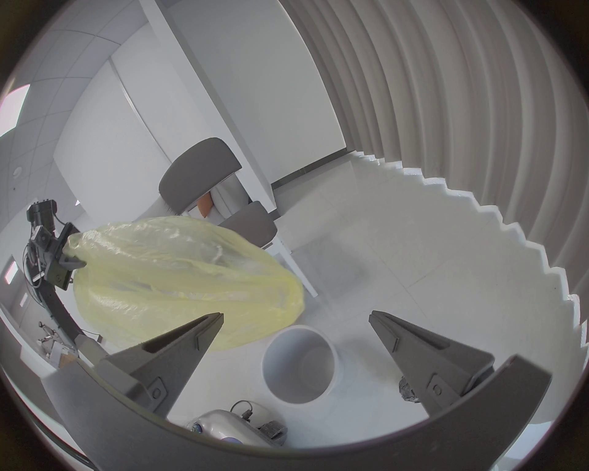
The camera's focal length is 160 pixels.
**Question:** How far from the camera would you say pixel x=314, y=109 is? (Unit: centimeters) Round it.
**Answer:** It's roughly 159 centimeters from the lens.

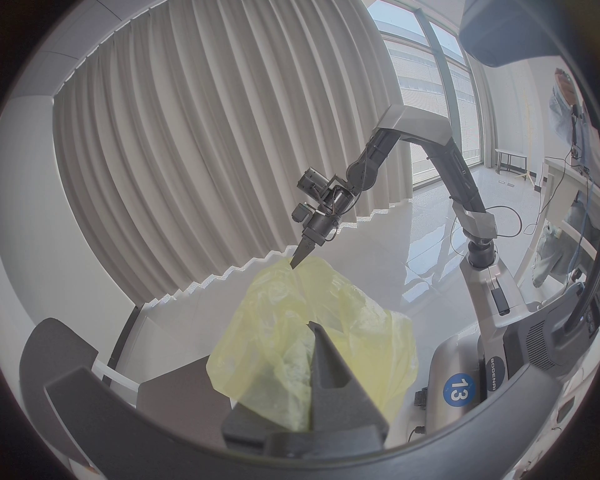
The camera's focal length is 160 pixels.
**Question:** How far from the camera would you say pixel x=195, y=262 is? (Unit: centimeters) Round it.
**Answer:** It's roughly 135 centimeters from the lens.

